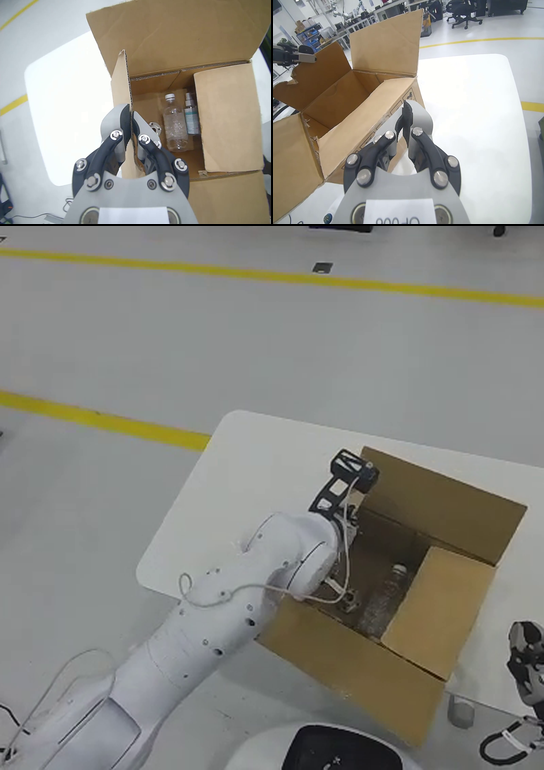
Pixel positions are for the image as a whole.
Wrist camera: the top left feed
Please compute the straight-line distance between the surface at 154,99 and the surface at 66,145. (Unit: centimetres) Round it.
Roughly 37 centimetres
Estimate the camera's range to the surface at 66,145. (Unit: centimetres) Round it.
Roughly 37 centimetres
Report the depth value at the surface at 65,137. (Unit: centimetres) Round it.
Roughly 38 centimetres
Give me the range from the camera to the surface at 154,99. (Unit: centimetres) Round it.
Roughly 33 centimetres
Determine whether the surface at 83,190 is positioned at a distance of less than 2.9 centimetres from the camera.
Nope
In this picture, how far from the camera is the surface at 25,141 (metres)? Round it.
Roughly 0.43 metres
